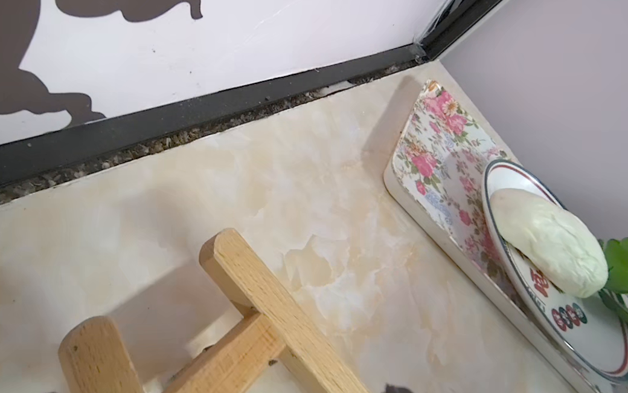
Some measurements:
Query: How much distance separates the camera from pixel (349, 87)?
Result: 17.4 in.
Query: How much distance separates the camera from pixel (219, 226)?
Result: 9.1 in.
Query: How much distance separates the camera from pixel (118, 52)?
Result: 8.0 in.
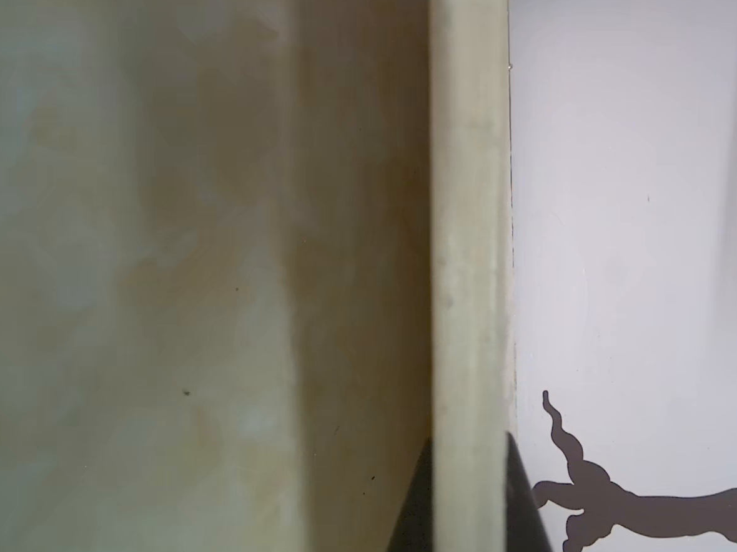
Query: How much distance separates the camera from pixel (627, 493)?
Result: 18.9 in.
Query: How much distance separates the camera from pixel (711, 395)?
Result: 15.4 in.
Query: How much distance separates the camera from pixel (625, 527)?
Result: 19.5 in.
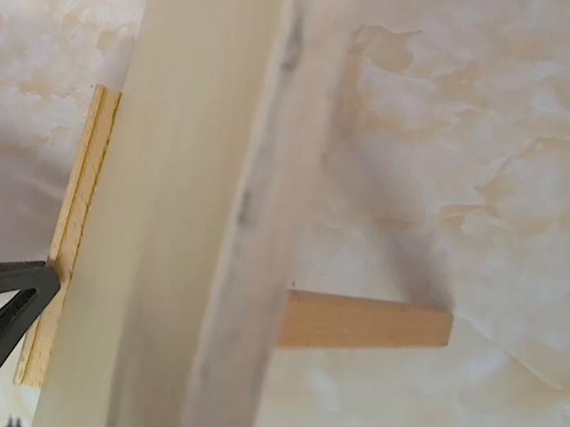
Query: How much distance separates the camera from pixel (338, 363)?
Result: 14.9 in.
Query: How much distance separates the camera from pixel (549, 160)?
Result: 15.1 in.
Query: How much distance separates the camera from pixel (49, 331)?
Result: 12.5 in.
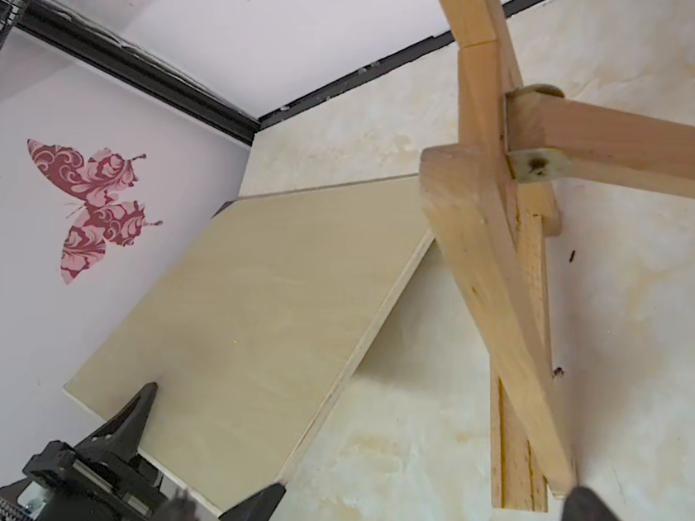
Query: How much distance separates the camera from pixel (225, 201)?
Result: 34.7 in.
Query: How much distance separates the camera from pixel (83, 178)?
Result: 29.8 in.
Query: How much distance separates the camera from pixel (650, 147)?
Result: 6.5 in.
